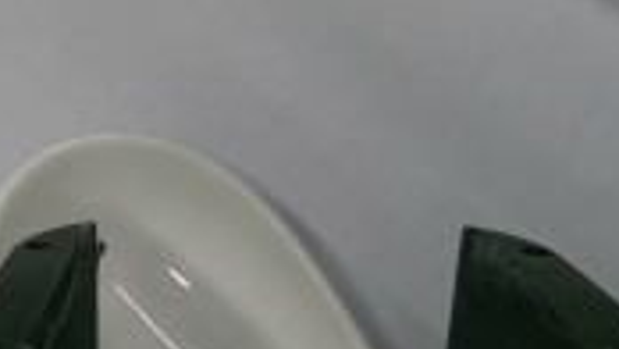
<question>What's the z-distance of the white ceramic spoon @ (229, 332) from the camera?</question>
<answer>That's 10.0 cm.</answer>
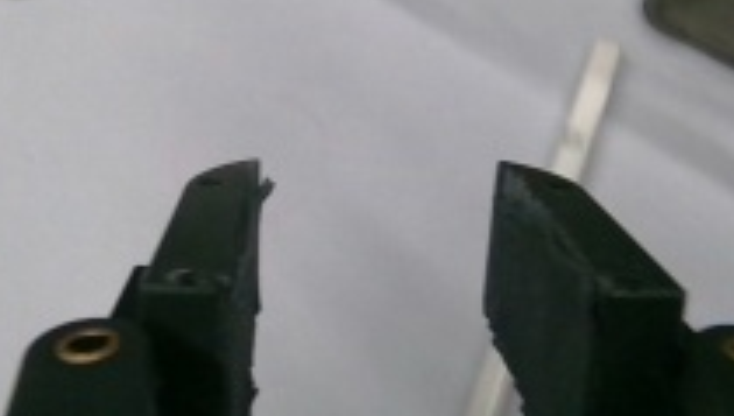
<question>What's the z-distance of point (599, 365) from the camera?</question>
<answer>That's 7.4 cm.</answer>
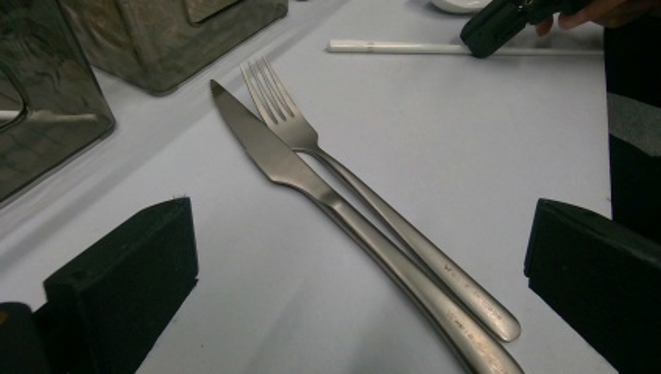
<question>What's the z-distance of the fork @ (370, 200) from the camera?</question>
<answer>That's 17.4 cm.</answer>
